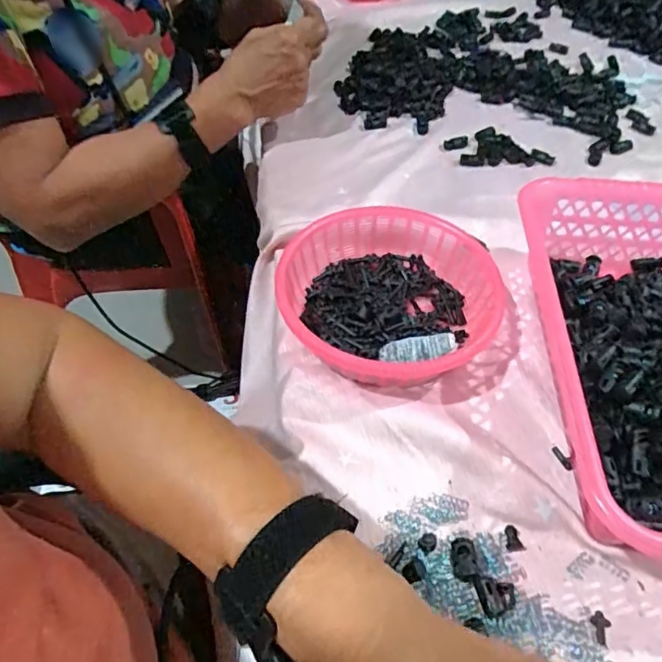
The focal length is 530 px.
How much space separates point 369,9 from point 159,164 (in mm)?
511

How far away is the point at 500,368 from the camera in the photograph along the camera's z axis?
1.364ft

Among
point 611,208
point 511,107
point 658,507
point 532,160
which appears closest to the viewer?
point 658,507

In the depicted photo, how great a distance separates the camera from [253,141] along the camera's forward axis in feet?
2.148

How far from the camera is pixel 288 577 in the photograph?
0.721 ft

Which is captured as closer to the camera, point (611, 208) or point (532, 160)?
point (611, 208)

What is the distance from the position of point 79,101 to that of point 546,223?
467 millimetres

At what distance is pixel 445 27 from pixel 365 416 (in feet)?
2.215

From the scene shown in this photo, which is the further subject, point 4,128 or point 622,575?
point 4,128

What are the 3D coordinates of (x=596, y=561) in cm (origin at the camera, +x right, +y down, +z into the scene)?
(16.3, 14.1, 32.7)

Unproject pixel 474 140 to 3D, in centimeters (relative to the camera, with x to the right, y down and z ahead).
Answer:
(16.6, -22.1, 61.0)

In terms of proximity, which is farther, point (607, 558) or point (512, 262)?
point (512, 262)

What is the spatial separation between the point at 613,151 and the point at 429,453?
46.2 centimetres

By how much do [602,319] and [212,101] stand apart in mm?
415

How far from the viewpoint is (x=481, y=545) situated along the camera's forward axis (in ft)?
1.068

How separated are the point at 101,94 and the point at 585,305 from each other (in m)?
0.509

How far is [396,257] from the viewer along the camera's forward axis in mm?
479

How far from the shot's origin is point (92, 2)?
53.4 centimetres

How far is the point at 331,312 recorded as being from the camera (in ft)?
1.425

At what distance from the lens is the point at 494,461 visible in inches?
13.78

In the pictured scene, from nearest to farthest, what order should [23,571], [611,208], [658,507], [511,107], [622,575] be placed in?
[23,571]
[658,507]
[622,575]
[611,208]
[511,107]

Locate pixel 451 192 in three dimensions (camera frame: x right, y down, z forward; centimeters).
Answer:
(12.6, -14.5, 55.2)

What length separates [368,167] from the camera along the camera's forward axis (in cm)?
58.0
